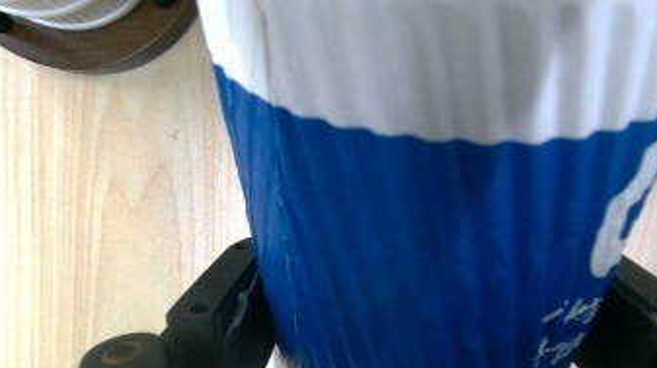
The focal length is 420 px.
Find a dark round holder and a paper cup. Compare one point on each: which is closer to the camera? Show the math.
Dark round holder: pixel (108, 49), depth ~ 16.3 cm
Paper cup: pixel (455, 129), depth ~ 4.1 cm
Compare the depths: 4.1 < 16.3
Answer: paper cup
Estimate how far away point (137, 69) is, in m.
0.17
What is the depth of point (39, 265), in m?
0.19
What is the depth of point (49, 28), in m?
0.16
